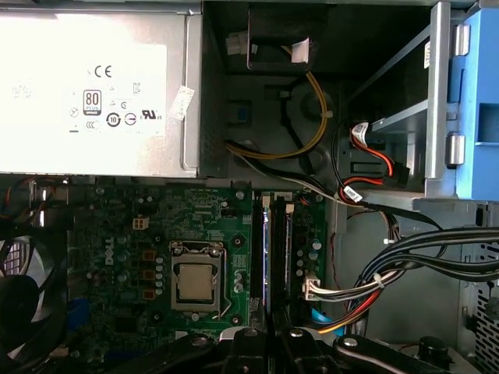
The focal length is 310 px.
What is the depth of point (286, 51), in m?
0.149
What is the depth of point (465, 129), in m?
0.136
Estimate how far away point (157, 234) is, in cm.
28.9
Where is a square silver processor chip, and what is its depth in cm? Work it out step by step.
Location: (195, 286)
Edges: (195, 264), (195, 299)
Apparent span = 299 - 264 = 35 px
Actual span ~ 3.3 cm
Distance = focal length * actual span / apparent span = 310 * 3.3 / 35 = 29.2 cm
